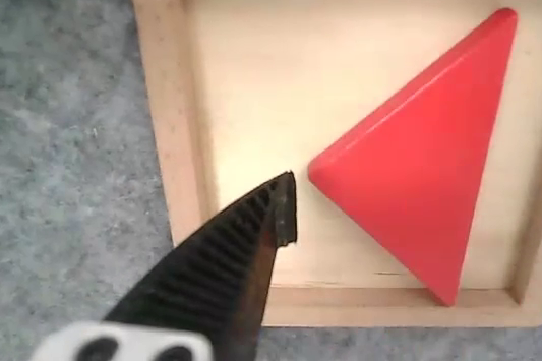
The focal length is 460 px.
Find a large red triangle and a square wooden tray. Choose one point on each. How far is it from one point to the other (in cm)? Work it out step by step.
Large red triangle: at (427, 168), depth ≈ 13.3 cm
Square wooden tray: at (154, 76), depth ≈ 12.0 cm
Difference in the image plane ≈ 7.8 cm
Depth difference = 13.3 - 12.0 = 1.3 cm
Total distance = √(difference in the image plane² + depth difference²) = √(7.8² + 1.3²) = 7.9 cm
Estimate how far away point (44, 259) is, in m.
0.15
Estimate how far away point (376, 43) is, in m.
0.12
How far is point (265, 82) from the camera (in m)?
0.13
